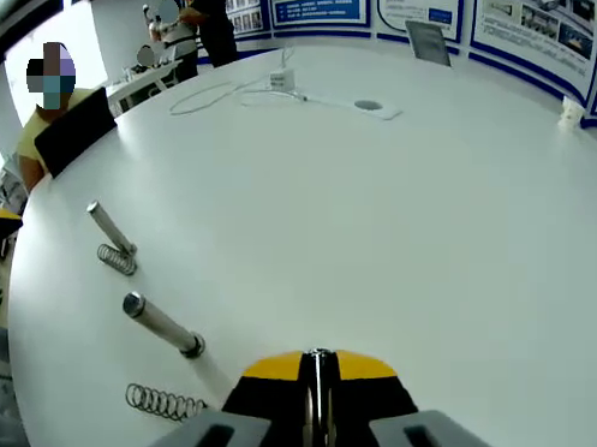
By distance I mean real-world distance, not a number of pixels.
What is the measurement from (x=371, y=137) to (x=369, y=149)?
0.029 meters

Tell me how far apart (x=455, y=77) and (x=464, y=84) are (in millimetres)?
79

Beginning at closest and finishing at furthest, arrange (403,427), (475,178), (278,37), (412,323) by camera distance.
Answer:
1. (403,427)
2. (412,323)
3. (475,178)
4. (278,37)

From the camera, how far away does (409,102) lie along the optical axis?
13.63 inches

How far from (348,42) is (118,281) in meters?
2.444

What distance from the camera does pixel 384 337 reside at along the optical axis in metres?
0.120

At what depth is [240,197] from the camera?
0.703ft

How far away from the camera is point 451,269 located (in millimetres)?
142

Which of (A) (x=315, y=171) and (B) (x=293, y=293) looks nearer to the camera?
(B) (x=293, y=293)

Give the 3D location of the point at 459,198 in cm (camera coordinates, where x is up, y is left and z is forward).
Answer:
(2.3, -13.8, 18.6)

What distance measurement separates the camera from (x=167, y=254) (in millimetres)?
180

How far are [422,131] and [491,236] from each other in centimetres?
17.3

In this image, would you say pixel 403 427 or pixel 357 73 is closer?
pixel 403 427

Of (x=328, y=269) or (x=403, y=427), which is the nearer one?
(x=403, y=427)

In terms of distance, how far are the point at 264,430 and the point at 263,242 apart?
0.132 m

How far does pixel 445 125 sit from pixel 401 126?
7.1 cm

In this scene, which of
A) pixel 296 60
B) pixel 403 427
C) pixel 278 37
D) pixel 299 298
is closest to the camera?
pixel 403 427

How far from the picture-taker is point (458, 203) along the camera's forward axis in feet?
0.598

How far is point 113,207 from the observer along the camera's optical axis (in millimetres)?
239

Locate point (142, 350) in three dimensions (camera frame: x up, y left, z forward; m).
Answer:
(-0.080, 0.104, 0.126)

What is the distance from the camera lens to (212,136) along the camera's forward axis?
1.035ft

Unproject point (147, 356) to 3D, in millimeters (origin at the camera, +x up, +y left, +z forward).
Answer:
(-82, 99, 123)

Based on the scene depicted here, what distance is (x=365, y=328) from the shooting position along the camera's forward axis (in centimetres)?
12.6
